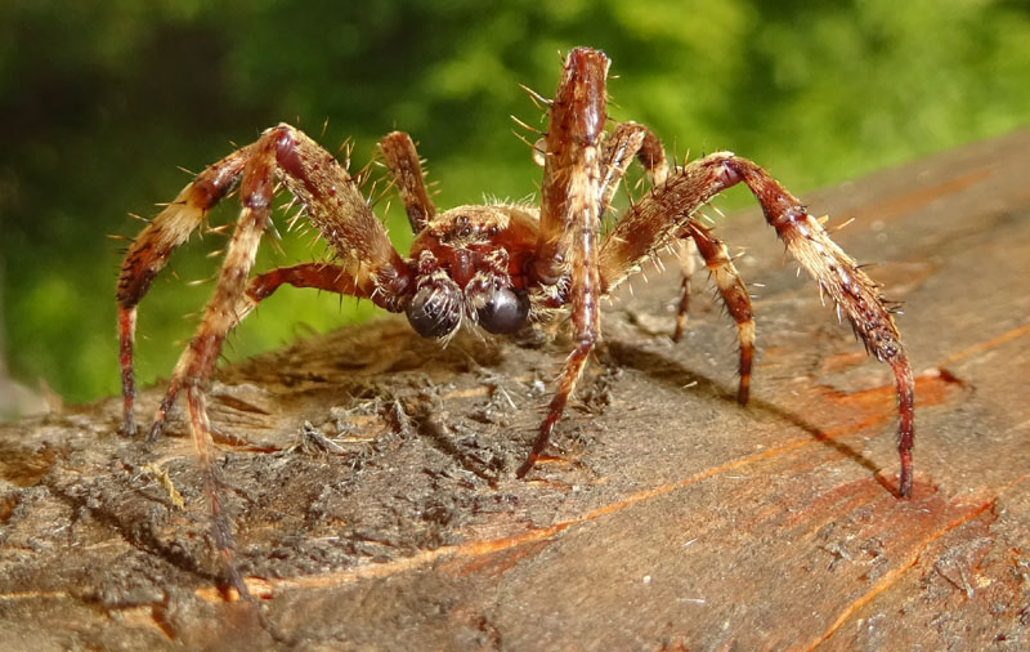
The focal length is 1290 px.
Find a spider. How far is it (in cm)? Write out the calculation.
Location: (491, 254)
Opposite edges: (124, 267), (832, 241)
Apparent size = √((832 − 124)² + (267 − 241)²) = 708 px
Physical size ≈ 2.3 cm
Distance from the camera = focal length × physical size / apparent size = 1290 × 2.3 / 708 = 4.2 cm
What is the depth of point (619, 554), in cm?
3.5
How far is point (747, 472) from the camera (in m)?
0.039
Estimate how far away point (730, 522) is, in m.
0.036
